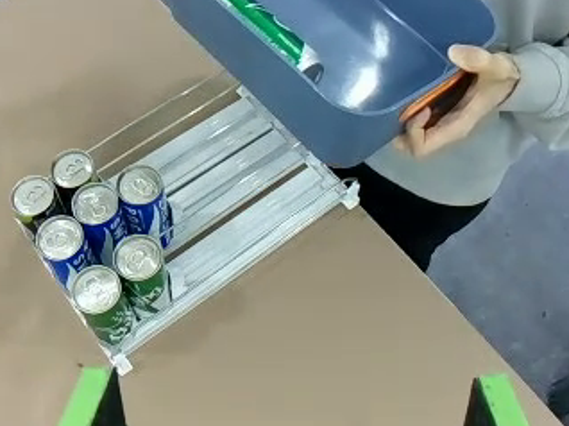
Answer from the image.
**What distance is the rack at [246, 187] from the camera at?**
roughly 849 mm

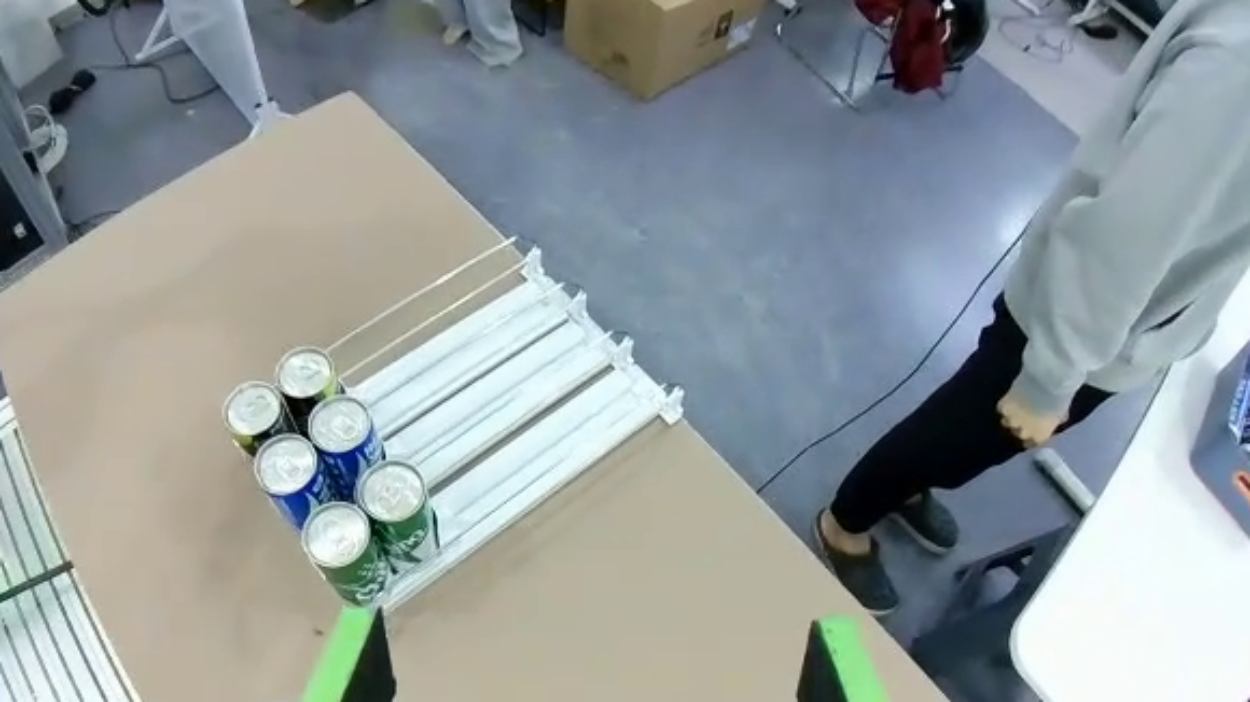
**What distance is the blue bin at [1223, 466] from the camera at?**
roughly 768 mm

